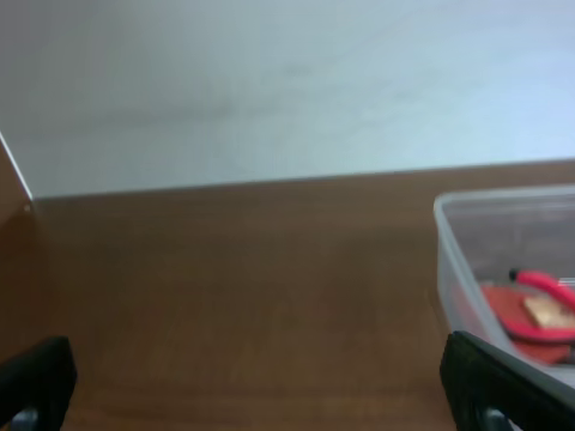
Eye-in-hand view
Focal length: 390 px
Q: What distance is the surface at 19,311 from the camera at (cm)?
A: 42.6 cm
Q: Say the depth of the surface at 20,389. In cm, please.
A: 7.1 cm
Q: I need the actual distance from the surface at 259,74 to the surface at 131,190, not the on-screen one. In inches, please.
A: 12.1 in
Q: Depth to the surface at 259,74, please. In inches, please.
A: 22.1 in
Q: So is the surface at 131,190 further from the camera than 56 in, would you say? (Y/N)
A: N
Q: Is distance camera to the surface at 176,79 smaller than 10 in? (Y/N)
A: N
